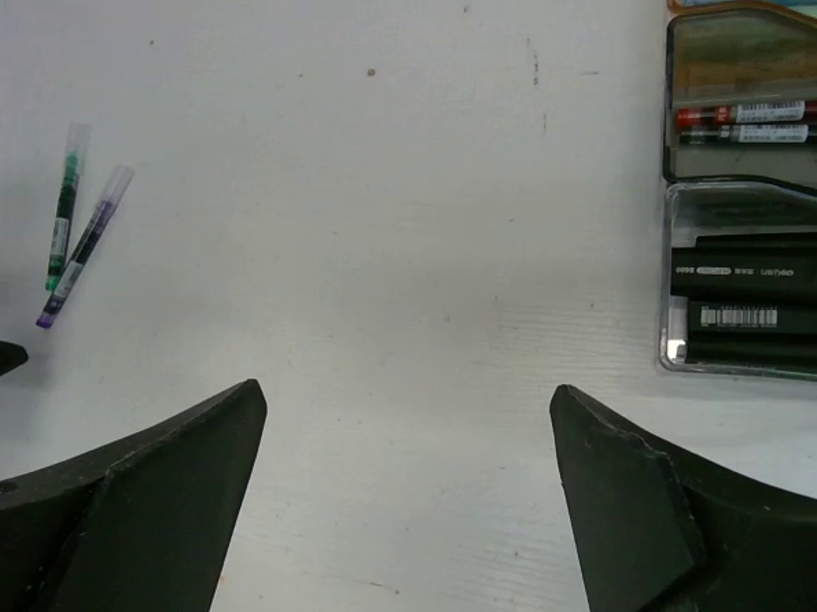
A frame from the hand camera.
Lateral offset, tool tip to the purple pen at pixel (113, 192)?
left 24.3 cm

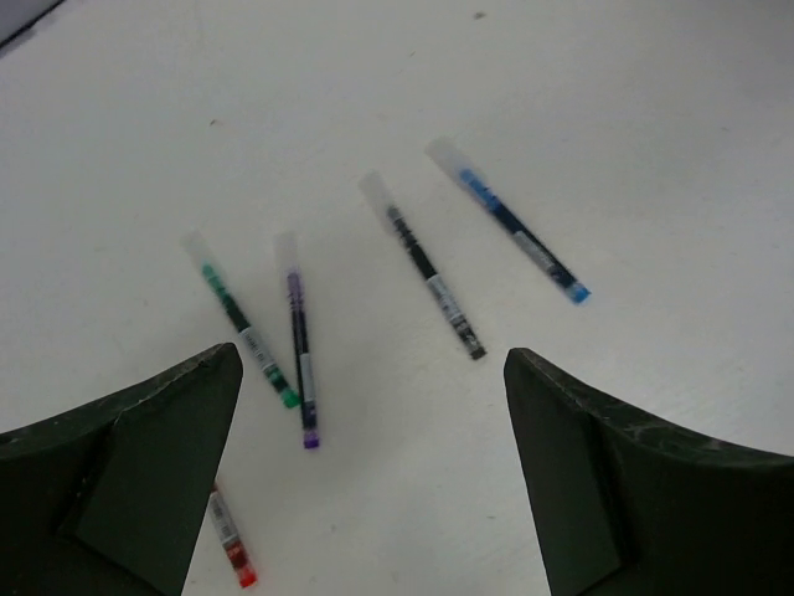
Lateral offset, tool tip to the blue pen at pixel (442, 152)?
right 4.1 cm

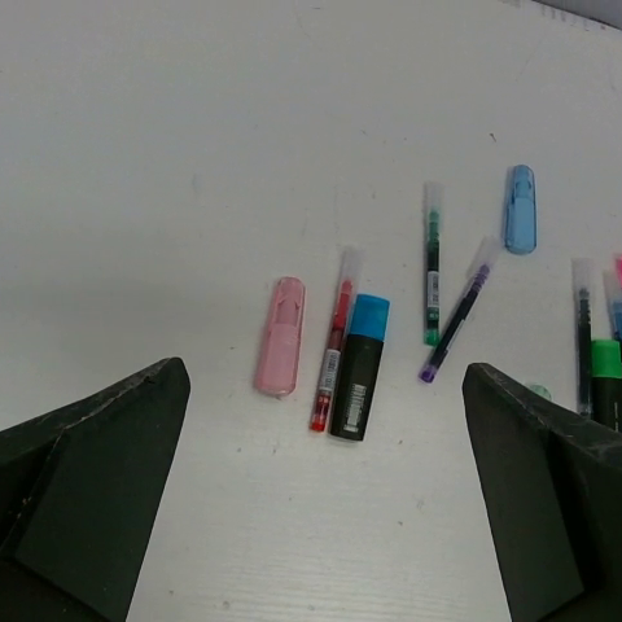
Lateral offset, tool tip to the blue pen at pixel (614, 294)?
right 25.0 cm

